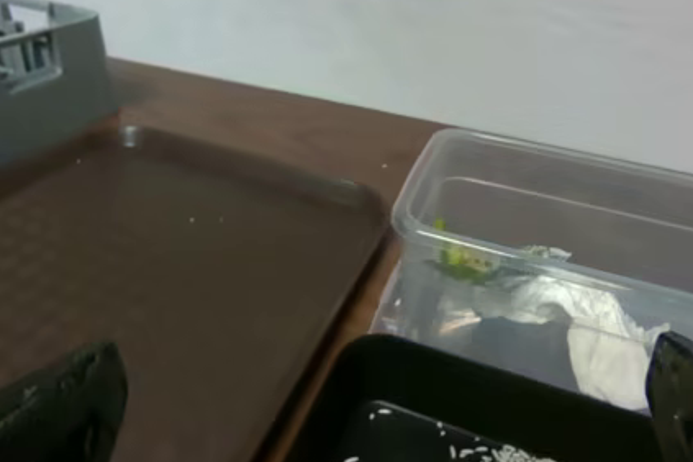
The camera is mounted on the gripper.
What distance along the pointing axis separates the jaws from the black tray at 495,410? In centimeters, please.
12.4 cm along the approach axis.

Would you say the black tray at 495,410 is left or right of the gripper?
I'm going with right.

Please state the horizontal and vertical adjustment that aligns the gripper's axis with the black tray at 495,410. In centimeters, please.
Shift 5.9 cm to the right and 13.9 cm down.

